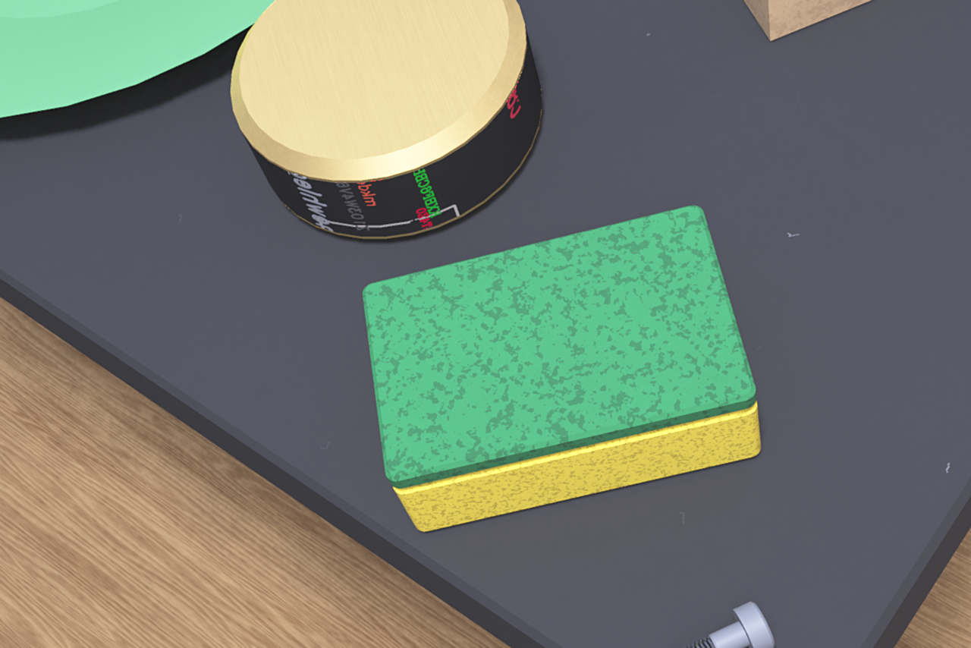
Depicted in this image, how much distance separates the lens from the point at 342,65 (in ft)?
1.331

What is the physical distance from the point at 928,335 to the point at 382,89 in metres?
0.157

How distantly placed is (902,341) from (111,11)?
27.4 centimetres

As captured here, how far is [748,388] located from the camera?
0.333 metres

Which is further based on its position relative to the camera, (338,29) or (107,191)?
(107,191)

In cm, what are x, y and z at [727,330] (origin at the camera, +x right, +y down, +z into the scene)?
(5.6, 0.2, 34.2)

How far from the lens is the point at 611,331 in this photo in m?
0.348

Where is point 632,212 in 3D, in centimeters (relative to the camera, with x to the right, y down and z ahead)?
(4.0, -3.1, 40.4)

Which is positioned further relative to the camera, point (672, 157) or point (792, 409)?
point (672, 157)

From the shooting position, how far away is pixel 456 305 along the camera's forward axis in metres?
0.360

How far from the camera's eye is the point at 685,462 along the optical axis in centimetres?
35.3

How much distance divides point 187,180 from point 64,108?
2.29 inches

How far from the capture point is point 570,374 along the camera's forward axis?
34.4cm

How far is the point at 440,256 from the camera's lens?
409 mm

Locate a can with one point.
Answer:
(387, 108)

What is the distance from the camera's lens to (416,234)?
0.414 m

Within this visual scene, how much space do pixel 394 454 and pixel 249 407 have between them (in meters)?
0.068

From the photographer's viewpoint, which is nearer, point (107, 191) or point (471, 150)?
point (471, 150)
